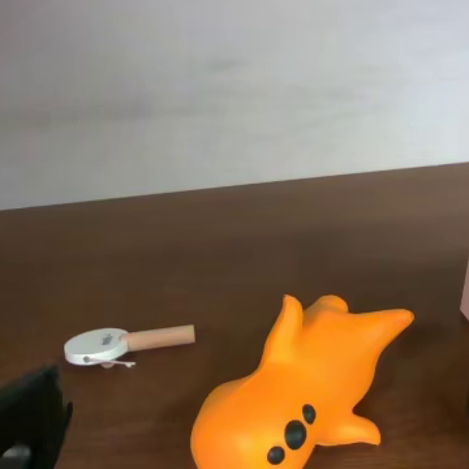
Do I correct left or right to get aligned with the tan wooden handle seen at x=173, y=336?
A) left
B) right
A
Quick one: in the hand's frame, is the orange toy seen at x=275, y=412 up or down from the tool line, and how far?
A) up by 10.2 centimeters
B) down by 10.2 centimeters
B
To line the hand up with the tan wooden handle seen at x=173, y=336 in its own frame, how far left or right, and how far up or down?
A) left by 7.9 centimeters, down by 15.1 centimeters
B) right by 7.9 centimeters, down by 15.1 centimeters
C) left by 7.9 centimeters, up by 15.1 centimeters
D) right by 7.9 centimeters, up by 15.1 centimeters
A
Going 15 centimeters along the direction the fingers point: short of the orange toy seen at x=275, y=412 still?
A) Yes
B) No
B
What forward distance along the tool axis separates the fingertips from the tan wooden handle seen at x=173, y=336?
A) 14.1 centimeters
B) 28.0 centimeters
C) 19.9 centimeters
C
